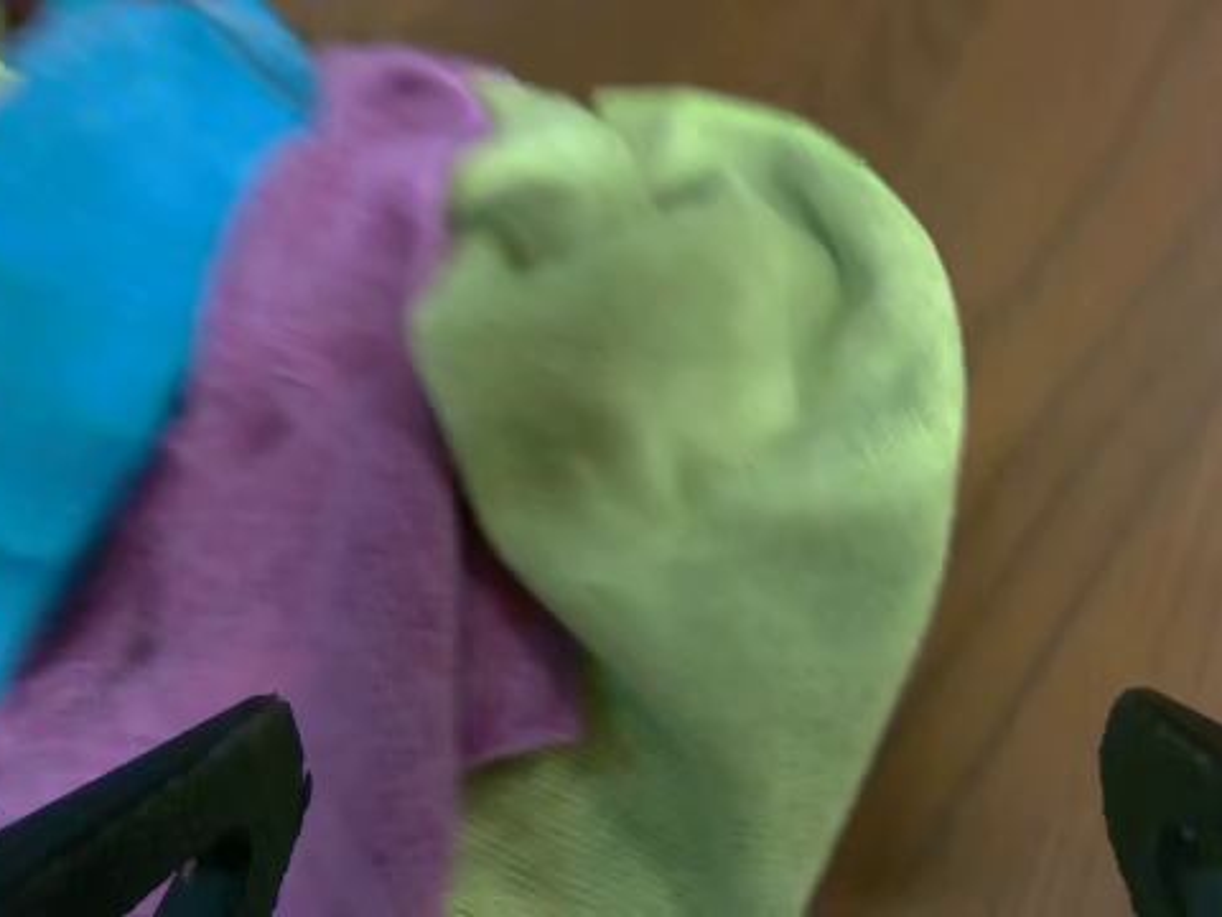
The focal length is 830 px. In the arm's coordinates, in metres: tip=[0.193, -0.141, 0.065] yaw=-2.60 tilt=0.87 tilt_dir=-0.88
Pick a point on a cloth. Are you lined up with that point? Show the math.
Cloth: at (688, 357)
Spot straight below the gripper: (749, 787)
Gap right in the image ~ -0.009 m
Gap up in the image ~ 0.082 m
Image right, in the arm's axes = (cos(yaw), sin(yaw)) = (cos(-2.60), sin(-2.60)) = (-0.857, -0.516)
Image up, in the arm's axes = (-sin(yaw), cos(yaw)) = (0.516, -0.857)
Move = gap right * image right + gap up * image up = -0.009 * (-0.857, -0.516) + 0.082 * (0.516, -0.857) = (0.050, -0.066) m
Target = tip + move = (0.193, -0.141) + (0.050, -0.066) = (0.243, -0.207) m
Length of the move = sqrt(0.050**2 + (-0.066)**2) = 0.083 m
Lined up (within 0.02 m)? 0.083 >= 0.02, so no
